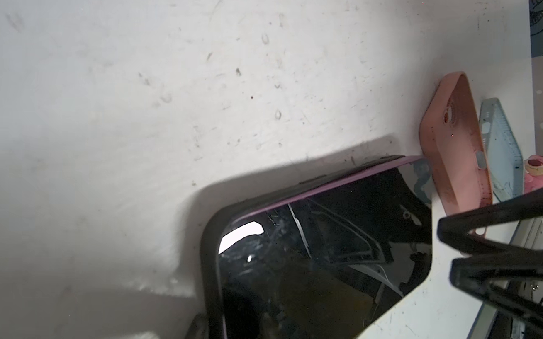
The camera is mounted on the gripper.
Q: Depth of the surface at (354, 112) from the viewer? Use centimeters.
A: From the viewpoint of this photo, the surface at (354, 112) is 15.3 cm away.
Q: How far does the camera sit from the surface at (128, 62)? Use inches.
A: The surface at (128, 62) has a depth from the camera of 2.9 in.
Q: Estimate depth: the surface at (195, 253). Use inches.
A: Along the camera's viewing axis, the surface at (195, 253) is 3.6 in out.
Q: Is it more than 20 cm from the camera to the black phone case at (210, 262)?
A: no
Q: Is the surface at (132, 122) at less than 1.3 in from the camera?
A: no
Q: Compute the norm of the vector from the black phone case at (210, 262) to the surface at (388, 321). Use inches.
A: The actual distance between the black phone case at (210, 262) and the surface at (388, 321) is close to 5.9 in.
